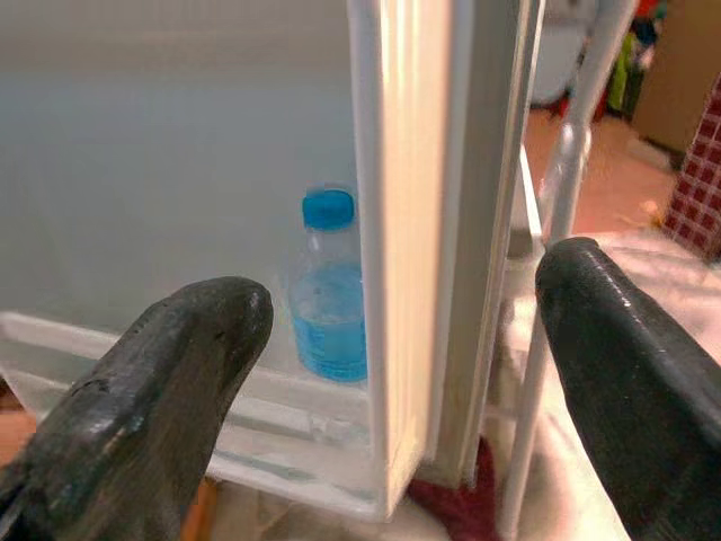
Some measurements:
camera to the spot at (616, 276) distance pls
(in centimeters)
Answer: About 8.1 cm.
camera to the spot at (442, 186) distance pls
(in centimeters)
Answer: About 24.3 cm.
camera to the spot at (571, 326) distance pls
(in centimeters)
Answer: About 8.4 cm.
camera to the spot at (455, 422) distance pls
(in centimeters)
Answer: About 34.7 cm.
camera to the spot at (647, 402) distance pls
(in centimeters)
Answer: About 6.4 cm.
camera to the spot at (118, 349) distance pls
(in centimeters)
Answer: About 6.5 cm.
